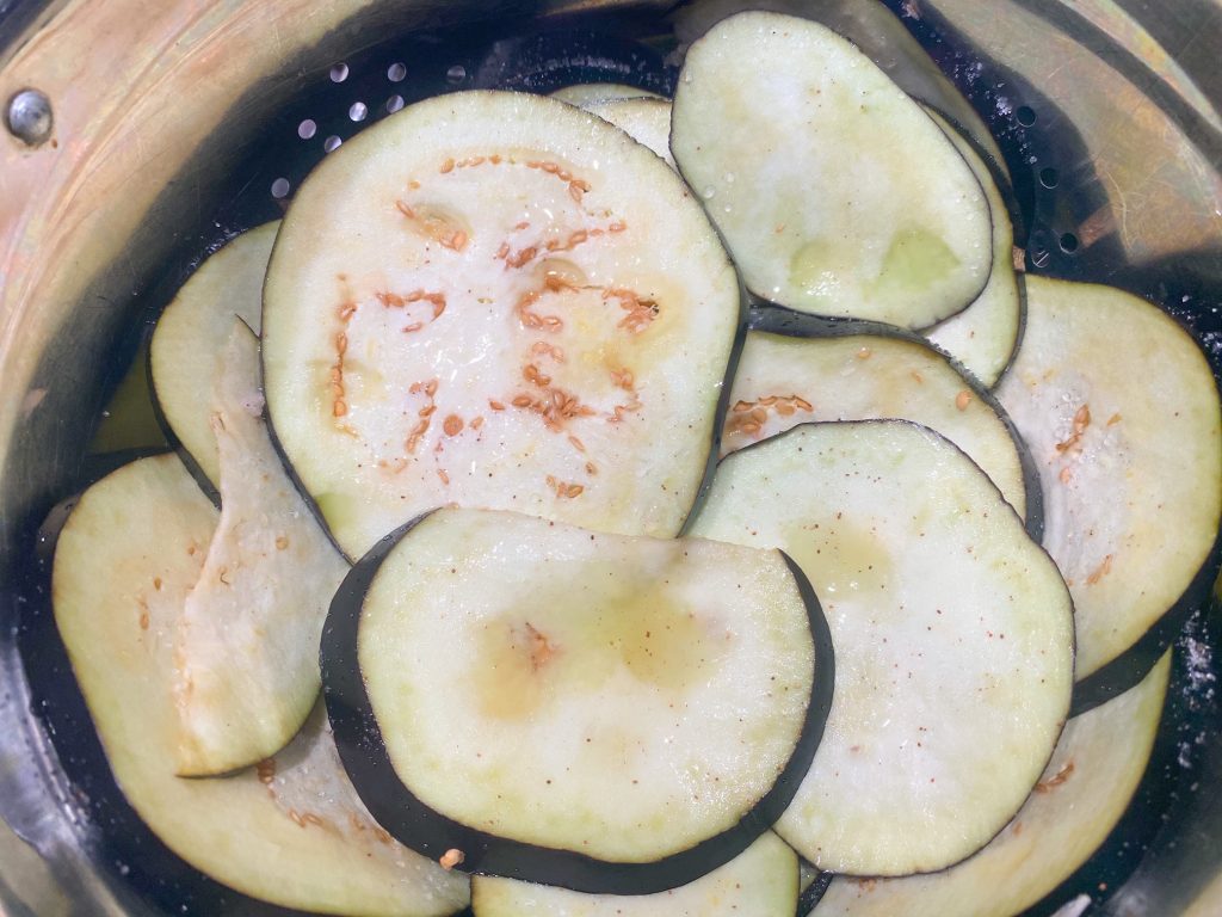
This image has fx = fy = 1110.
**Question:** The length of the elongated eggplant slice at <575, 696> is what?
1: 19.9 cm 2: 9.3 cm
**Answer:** 2

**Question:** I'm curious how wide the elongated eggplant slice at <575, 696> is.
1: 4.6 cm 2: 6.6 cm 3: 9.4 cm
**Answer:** 2

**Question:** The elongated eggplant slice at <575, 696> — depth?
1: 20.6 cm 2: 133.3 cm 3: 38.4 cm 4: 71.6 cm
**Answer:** 1

